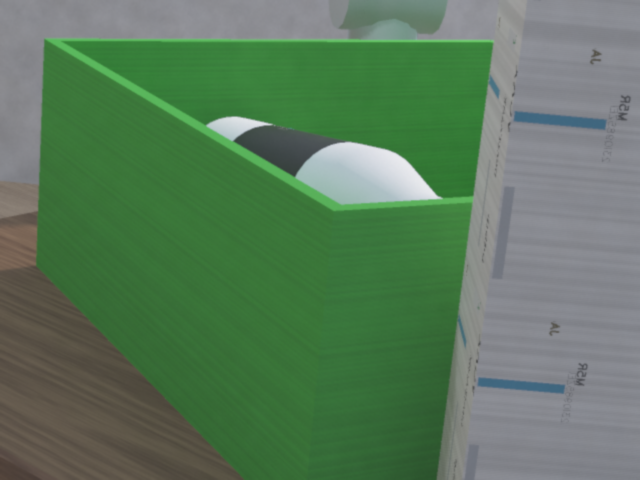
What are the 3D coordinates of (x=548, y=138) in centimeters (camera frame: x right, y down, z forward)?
(6.5, -2.9, 40.4)

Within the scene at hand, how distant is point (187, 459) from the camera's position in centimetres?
55.1

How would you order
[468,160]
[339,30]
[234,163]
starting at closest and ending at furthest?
[234,163], [468,160], [339,30]

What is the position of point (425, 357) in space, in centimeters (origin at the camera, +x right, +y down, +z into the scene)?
(3.7, 4.1, 50.4)

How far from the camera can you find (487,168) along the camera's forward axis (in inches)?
17.35

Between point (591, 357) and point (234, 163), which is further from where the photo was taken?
point (234, 163)

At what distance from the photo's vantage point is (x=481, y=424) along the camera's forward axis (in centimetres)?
43.0

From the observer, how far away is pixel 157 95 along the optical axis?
2.448 feet

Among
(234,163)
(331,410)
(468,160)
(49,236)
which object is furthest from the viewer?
(468,160)

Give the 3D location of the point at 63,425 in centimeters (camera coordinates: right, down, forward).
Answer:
(-10.2, 7.4, 57.0)

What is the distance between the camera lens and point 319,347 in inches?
18.93

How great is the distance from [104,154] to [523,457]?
288 millimetres

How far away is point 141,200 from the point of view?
61.3 cm

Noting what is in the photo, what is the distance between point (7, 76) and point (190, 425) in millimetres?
2917

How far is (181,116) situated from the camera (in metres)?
0.58

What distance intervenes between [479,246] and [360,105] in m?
0.37

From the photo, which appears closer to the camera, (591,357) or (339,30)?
(591,357)

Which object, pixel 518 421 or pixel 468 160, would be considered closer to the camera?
pixel 518 421

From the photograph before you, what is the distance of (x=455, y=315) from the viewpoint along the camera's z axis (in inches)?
19.86

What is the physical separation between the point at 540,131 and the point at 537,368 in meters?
0.07

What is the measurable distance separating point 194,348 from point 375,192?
0.10m

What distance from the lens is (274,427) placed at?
51.5 cm

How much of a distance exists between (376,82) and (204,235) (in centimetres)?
27.6
